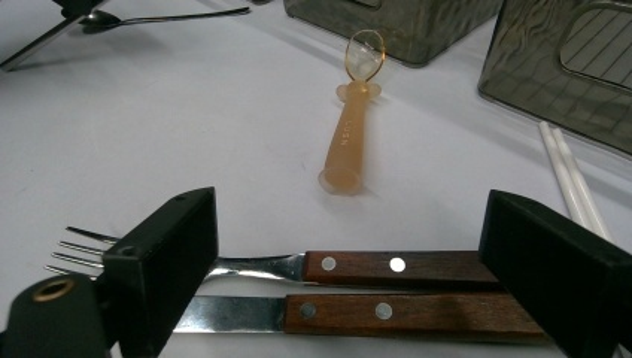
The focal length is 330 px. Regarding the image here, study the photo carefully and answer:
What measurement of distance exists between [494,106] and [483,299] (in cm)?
12.2

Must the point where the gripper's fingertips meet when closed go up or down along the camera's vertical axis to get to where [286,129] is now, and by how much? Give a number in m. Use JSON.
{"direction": "up", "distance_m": 0.036}

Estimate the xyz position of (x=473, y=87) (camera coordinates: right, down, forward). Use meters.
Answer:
(0.099, -0.057, 0.202)

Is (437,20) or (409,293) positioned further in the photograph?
(437,20)

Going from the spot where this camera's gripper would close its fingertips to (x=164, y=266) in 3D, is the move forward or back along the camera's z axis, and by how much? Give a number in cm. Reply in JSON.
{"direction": "back", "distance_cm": 4.7}

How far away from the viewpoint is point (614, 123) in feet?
0.499

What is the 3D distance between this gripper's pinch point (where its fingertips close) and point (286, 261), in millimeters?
41

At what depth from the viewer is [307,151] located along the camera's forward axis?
7.13 inches

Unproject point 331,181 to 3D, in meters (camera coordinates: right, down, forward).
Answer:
(0.008, 0.001, 0.158)

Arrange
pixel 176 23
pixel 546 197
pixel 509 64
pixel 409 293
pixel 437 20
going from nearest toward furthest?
pixel 409 293, pixel 546 197, pixel 509 64, pixel 437 20, pixel 176 23

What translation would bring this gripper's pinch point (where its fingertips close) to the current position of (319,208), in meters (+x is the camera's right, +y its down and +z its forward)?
(-0.007, 0.007, 0.044)

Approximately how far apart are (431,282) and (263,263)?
67mm

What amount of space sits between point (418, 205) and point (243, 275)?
0.084 metres

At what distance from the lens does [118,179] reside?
0.605ft

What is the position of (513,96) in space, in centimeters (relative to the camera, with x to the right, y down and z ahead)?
(11.0, -4.6, 18.0)

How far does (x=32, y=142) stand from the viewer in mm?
217

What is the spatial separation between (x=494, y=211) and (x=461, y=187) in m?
0.071

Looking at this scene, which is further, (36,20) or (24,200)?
(36,20)

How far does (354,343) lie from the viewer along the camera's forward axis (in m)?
0.117

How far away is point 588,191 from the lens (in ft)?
0.475

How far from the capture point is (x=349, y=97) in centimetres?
19.6

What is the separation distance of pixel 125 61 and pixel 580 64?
31.4 cm

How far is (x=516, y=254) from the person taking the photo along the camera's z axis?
0.263 feet

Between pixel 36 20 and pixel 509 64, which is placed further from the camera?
pixel 36 20

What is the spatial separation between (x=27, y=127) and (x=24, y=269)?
0.421 ft

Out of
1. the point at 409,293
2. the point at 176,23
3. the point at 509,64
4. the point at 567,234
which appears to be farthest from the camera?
the point at 176,23

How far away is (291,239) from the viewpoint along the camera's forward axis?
147 mm
